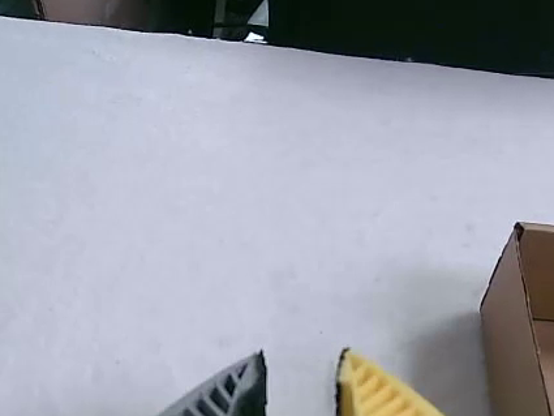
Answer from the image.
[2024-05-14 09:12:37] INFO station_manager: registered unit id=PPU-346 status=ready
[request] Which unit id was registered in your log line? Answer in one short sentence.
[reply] The registered unit id is PPU-346.
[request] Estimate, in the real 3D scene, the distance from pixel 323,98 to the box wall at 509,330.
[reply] ~220 mm.
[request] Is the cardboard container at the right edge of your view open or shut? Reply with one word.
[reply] Open
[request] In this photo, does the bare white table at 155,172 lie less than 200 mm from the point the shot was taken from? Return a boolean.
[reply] False
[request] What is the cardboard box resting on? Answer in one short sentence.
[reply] The cardboard box is resting on a white surface.
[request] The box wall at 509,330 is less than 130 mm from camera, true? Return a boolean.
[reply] False
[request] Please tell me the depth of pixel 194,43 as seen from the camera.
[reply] ~440 mm.
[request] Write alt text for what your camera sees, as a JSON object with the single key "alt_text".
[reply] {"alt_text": "A gripper with one grey and one yellow ribbed finger over a mostly empty white surface, with part of a brown cardboard box at the right."}
